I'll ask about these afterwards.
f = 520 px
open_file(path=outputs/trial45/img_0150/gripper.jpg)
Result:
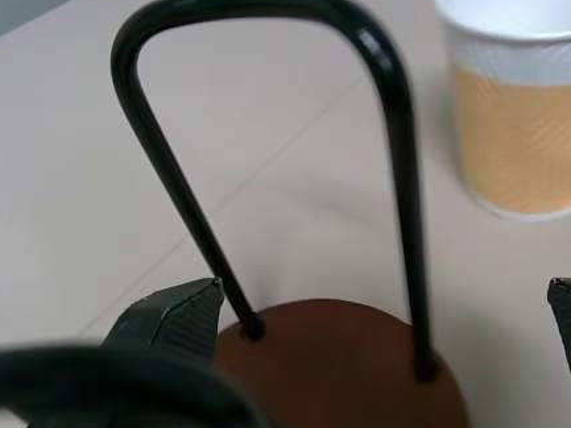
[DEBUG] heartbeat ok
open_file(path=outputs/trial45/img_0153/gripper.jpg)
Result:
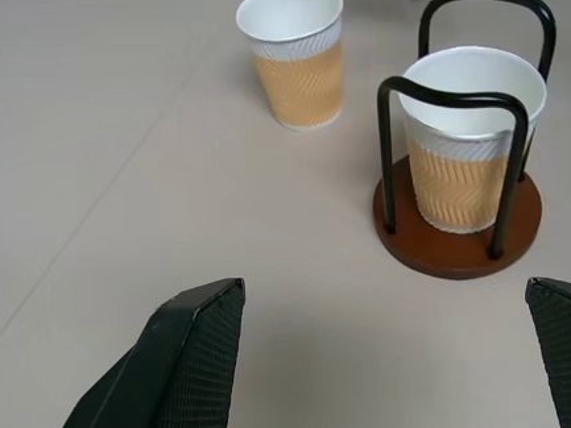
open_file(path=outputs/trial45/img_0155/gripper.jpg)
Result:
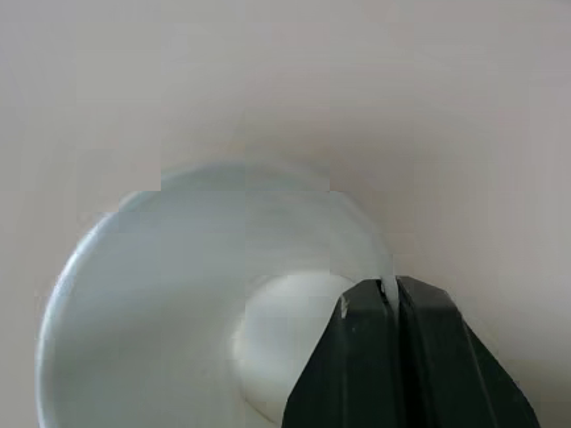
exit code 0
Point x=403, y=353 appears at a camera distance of 7.2 centimeters.
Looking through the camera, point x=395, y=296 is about 8.3 centimeters away.
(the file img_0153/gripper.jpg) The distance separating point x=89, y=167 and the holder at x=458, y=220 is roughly 28.6 centimeters.
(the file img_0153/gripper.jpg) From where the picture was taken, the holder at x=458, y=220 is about 30.1 centimeters away.
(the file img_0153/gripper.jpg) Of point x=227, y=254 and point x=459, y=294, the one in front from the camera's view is point x=459, y=294.
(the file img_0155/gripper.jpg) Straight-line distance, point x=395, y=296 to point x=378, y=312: 0.8 centimeters.
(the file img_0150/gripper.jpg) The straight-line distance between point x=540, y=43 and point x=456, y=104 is 4.5 centimeters.
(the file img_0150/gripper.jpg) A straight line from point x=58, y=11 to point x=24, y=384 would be 58.9 centimeters long.
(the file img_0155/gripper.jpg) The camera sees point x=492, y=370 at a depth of 6.4 centimeters.
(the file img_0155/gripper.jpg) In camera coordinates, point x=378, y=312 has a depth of 7.6 centimeters.
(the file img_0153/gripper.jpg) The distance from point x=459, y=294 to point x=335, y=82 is 17.8 centimeters.
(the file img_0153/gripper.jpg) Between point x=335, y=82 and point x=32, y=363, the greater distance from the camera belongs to point x=335, y=82.
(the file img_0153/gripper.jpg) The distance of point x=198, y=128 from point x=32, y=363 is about 21.0 centimeters.
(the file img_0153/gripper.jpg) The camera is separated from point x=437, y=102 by 22.9 centimeters.
